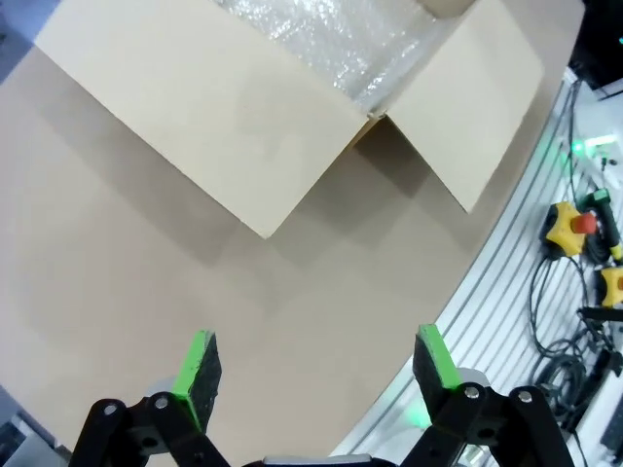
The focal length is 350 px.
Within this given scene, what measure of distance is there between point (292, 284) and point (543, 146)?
24.06 inches

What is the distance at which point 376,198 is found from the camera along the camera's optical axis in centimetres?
36.6

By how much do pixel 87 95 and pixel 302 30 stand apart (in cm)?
25.5

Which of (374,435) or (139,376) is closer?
(139,376)

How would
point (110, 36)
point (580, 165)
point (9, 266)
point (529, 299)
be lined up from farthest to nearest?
1. point (580, 165)
2. point (529, 299)
3. point (9, 266)
4. point (110, 36)

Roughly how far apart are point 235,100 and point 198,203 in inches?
4.58

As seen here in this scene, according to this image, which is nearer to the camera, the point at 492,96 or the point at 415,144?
the point at 415,144

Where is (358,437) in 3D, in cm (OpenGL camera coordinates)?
(7.5, -31.2, -49.2)

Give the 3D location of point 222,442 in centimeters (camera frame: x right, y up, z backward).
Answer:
(-9.4, -21.5, -32.2)

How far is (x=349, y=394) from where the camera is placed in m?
0.35

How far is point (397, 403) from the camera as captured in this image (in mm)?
502

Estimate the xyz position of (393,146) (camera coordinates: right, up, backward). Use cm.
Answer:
(9.1, 10.2, -37.3)

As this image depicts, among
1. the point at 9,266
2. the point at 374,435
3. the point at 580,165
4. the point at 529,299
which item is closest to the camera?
the point at 9,266

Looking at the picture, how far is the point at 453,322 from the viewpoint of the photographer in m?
0.53

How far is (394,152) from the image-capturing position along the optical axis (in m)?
0.37

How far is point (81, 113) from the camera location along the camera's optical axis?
0.31 metres

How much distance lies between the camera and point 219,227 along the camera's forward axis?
0.34 metres

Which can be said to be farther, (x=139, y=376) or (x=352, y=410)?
(x=352, y=410)

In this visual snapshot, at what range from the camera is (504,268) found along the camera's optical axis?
0.56 meters

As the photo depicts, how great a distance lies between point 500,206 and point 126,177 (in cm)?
43.1

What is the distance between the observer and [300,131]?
0.870 ft

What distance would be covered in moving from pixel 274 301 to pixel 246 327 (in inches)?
1.48
